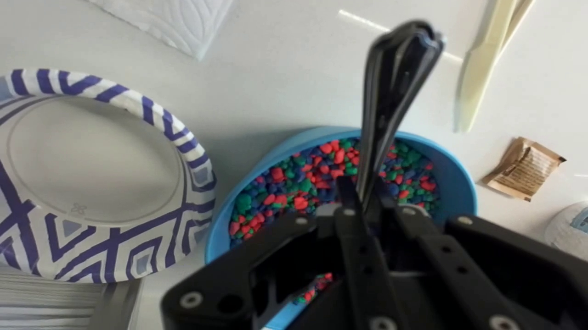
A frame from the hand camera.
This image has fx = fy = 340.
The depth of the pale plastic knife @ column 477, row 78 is 0.232 m.
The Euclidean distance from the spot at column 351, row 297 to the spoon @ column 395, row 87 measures 0.081 m.
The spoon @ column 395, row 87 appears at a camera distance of 0.126 m.
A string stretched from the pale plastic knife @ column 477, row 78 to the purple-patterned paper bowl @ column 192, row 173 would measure 0.201 m.
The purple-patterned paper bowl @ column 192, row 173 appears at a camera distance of 0.204 m.
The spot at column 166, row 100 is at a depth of 0.210 m.
